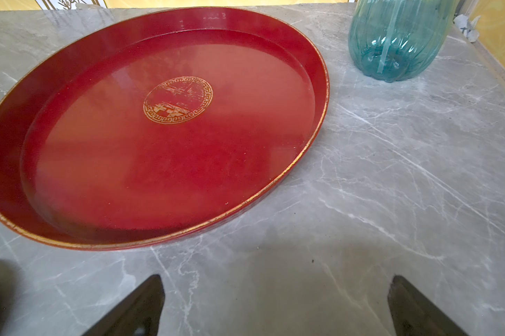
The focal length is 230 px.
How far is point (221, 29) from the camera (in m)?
0.32
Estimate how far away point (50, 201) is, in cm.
17.9
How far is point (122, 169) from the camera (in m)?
0.20
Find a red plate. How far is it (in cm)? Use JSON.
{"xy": [161, 121], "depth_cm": 23.0}
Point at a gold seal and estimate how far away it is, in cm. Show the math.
Location: (180, 98)
Edge pixels: (144, 111), (211, 89)
Span in pixels = sqrt((211 - 144)^2 + (111 - 89)^2) = 71 px
Real span: about 7.2 cm
Depth = focal length * real span / span in pixels = 230 * 7.2 / 71 = 23.3 cm
